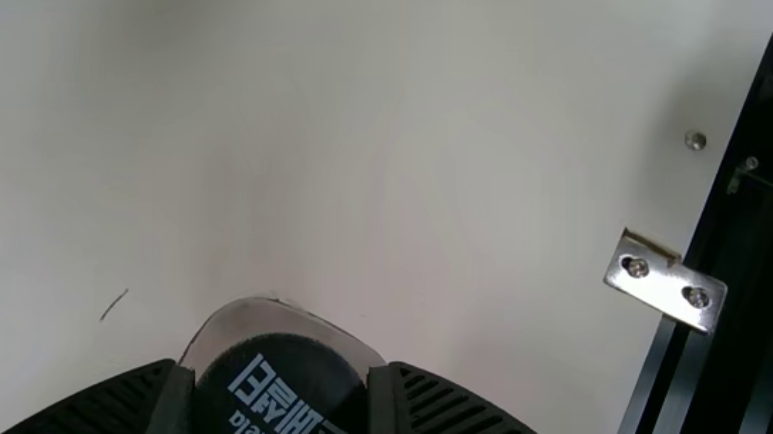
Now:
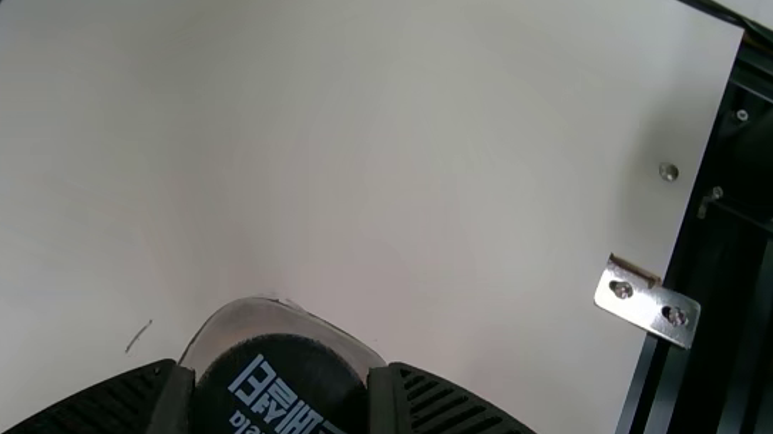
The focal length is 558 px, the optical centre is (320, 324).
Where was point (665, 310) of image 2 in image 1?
[685, 291]
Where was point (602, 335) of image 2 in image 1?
[612, 316]
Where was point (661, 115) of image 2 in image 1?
[689, 80]
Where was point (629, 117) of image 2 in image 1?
[653, 82]
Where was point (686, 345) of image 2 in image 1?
[709, 329]
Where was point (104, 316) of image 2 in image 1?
[82, 285]
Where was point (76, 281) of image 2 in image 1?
[56, 249]
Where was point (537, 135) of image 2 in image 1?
[547, 102]
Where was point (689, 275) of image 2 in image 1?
[715, 254]
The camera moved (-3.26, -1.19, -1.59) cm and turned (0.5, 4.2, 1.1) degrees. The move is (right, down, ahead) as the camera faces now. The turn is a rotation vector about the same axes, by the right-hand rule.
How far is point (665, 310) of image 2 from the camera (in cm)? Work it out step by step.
In image 1: (685, 291)
Lens distortion: small
Without the rotation = (685, 291) rotated by (-0.5, -4.2, -1.1) degrees = (628, 291)
Shift in x = 628 - 665 = -37 px
Pixels from centre = 628 - 320 = 308 px
Depth = (focal length * move right - pixels from centre * move ahead) / shift = (558 * (-3.26) - 308 * (-1.59)) / (-37) = (-1819.08 - (-489.72)) / (-37) = -1329.36 / (-37) = 35.9 cm
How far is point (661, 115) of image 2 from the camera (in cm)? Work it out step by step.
In image 1: (689, 80)
Lens distortion: small
Without the rotation = (689, 80) rotated by (-0.5, -4.2, -1.1) degrees = (627, 90)
Shift in x = 627 - 661 = -34 px
Pixels from centre = 627 - 320 = 307 px
Depth = (focal length * move right - pixels from centre * move ahead) / shift = (558 * (-3.26) - 307 * (-1.59)) / (-34) = (-1819.08 - (-488.13)) / (-34) = -1330.95 / (-34) = 39.1 cm
